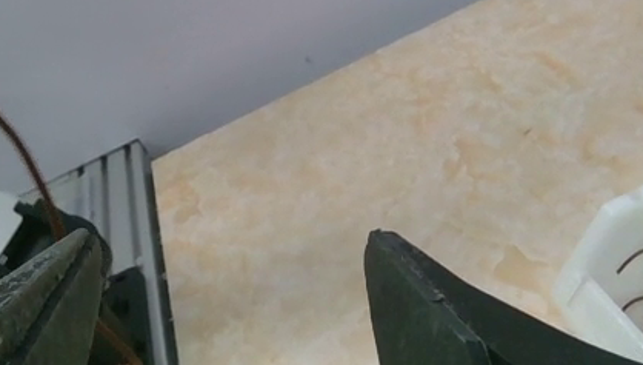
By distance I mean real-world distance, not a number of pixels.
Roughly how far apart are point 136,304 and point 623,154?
0.387 metres

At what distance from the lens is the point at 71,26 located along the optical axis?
0.648 metres

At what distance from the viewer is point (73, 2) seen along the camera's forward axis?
63.3 cm

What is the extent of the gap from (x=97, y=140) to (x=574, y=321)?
0.536 m

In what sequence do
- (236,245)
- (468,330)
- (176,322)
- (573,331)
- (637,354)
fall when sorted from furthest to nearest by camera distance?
(236,245)
(176,322)
(573,331)
(637,354)
(468,330)

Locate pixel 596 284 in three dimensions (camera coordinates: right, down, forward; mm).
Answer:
(146, 54, 375)

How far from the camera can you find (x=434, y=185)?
0.534m

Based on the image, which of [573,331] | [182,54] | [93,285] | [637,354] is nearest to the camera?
[93,285]

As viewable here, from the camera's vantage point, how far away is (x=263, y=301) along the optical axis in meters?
0.507

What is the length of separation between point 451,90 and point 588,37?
0.124m

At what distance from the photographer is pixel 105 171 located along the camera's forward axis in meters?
0.716

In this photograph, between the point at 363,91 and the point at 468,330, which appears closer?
the point at 468,330

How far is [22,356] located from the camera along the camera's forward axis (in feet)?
0.306

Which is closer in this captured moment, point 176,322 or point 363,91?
point 176,322

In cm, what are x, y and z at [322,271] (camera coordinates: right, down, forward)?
(-0.1, 6.7, 50.8)

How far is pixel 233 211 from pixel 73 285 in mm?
476

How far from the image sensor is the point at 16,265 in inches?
15.45

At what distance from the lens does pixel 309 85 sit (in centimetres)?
70.2

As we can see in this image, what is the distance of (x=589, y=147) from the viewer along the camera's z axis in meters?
0.508

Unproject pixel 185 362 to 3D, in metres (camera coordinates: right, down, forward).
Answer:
(-0.101, 0.132, 0.489)

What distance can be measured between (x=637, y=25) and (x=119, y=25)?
0.483 meters

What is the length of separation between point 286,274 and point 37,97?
1.170 feet

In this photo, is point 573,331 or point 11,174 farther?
point 11,174
